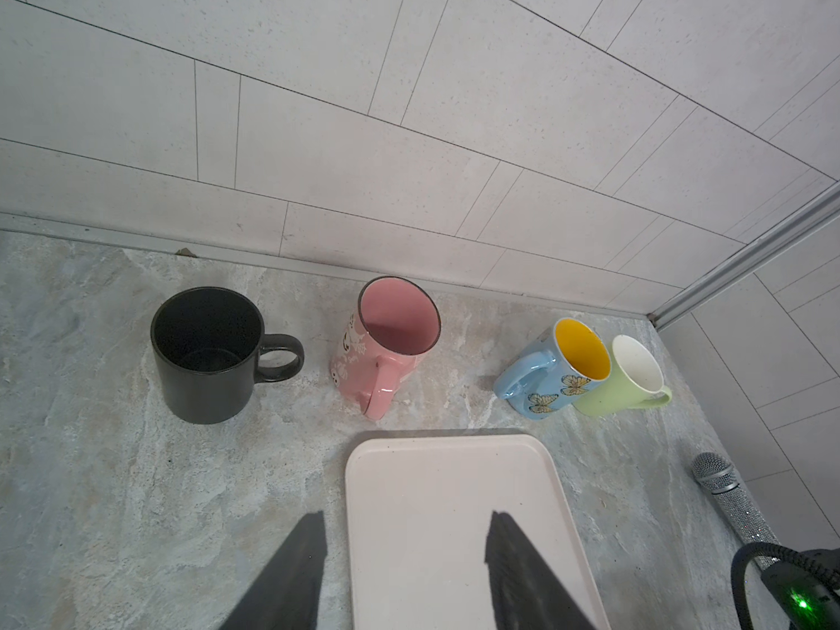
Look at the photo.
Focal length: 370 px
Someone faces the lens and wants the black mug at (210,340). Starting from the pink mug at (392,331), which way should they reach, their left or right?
right
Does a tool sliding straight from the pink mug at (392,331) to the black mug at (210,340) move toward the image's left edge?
yes
